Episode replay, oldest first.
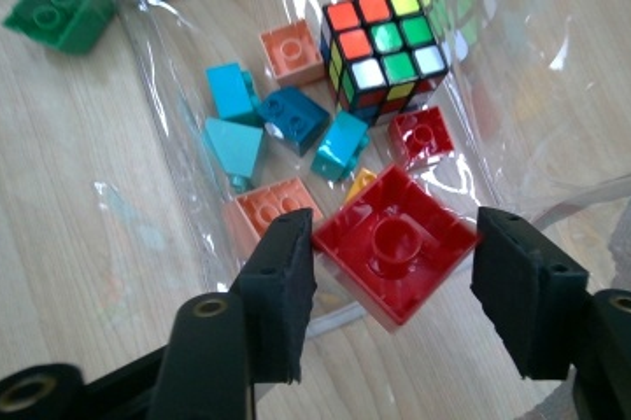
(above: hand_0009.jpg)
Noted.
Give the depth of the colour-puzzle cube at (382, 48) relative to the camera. 20.6 cm
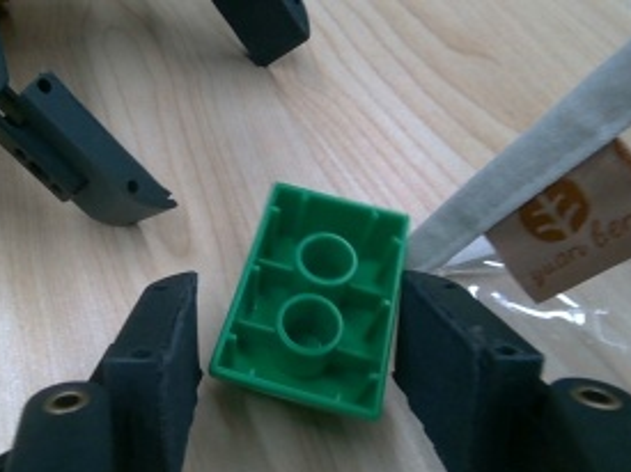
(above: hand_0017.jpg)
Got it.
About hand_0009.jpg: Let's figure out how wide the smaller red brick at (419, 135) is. 3.7 cm
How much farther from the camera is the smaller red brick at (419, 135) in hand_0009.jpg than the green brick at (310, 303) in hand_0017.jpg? 15.9 cm
